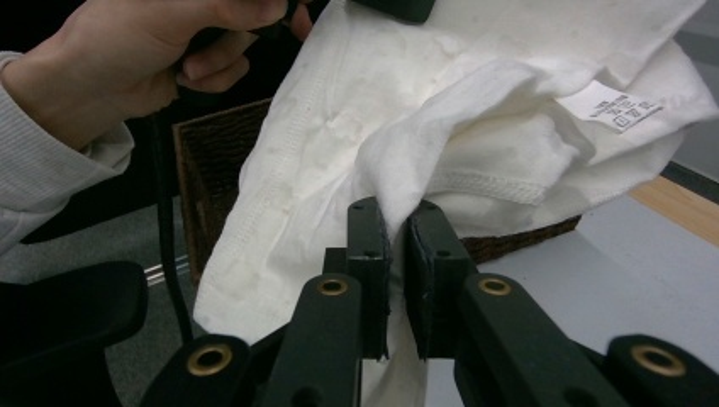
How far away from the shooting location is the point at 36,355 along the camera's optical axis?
280mm

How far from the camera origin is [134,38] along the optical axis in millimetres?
165

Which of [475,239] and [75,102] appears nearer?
[75,102]

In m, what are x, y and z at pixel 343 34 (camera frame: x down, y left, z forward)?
(-0.082, 0.007, 0.178)

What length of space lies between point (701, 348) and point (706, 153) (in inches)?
50.63

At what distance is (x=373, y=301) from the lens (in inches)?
3.02

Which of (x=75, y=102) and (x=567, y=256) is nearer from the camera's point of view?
(x=75, y=102)

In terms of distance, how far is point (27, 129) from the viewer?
0.20 metres

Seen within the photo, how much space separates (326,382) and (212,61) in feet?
0.61

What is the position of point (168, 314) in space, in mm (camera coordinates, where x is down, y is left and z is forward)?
(353, 601, 1159)

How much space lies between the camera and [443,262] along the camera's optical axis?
0.07 metres

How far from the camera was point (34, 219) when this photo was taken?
23.8 cm

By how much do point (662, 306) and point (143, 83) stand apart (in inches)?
17.29

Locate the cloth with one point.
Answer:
[473, 134]

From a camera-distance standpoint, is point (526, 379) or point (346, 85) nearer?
point (526, 379)

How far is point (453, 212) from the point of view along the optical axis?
0.12 metres

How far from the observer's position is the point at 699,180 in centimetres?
124.6

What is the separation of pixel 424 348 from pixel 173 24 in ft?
0.55
